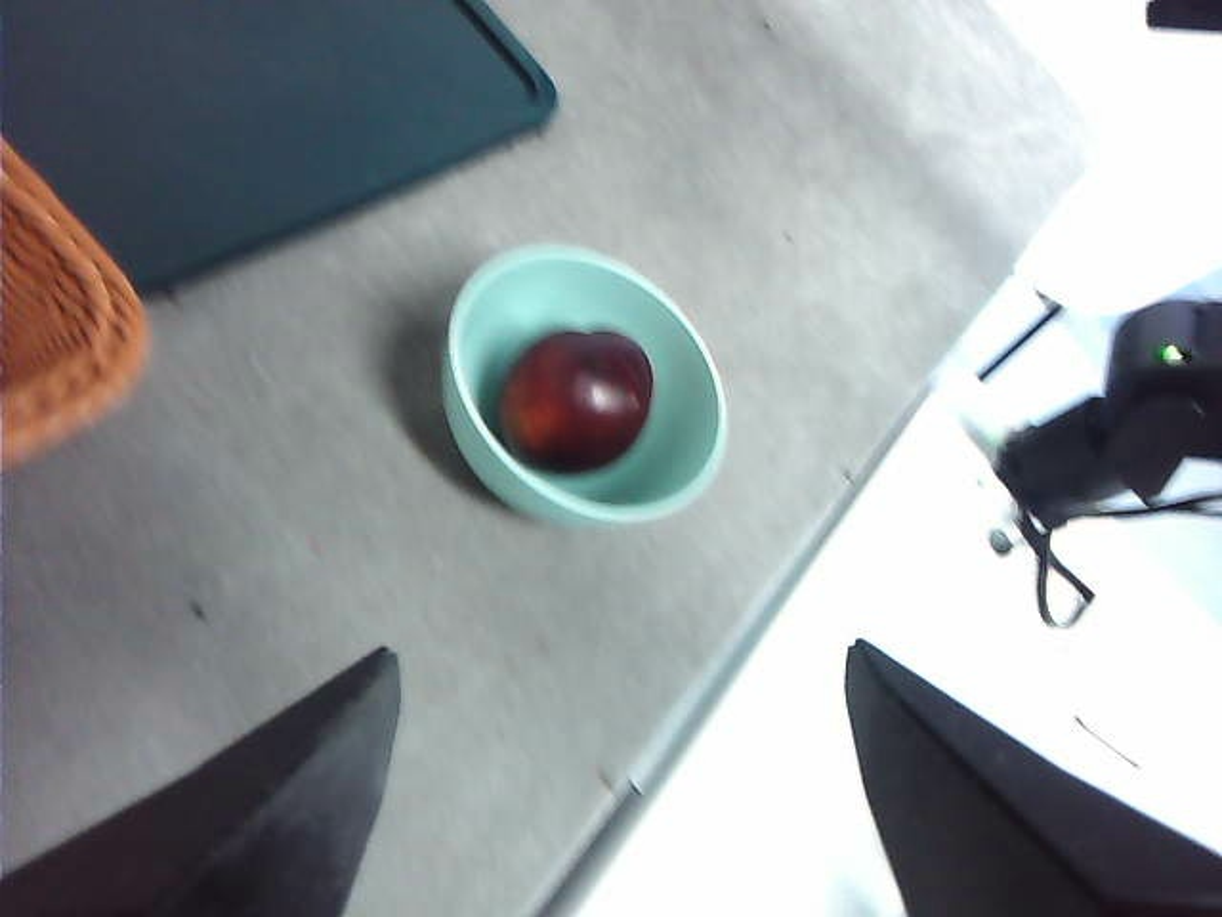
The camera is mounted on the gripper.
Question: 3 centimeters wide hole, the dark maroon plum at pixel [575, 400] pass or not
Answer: no

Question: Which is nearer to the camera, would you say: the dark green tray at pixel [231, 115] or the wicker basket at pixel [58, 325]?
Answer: wicker basket

